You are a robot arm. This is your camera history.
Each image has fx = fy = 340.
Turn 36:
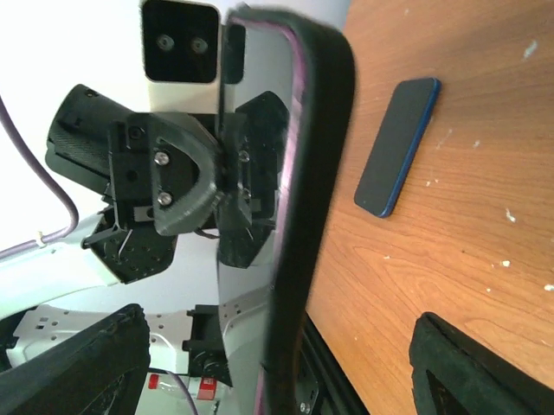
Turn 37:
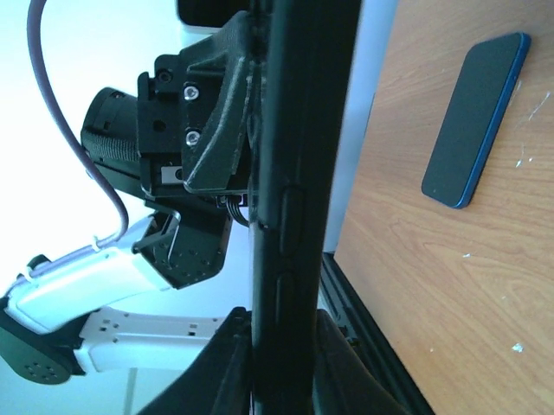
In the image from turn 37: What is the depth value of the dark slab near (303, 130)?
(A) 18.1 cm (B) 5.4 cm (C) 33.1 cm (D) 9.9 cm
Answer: B
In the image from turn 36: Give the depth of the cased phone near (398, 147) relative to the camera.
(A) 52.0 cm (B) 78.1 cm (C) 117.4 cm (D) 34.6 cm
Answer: D
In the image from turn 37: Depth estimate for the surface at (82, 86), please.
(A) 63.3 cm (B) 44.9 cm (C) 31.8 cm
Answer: A
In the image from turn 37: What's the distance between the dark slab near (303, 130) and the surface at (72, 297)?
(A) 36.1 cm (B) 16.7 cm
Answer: A
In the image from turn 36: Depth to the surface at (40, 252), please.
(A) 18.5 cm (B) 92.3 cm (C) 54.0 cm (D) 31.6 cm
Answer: D
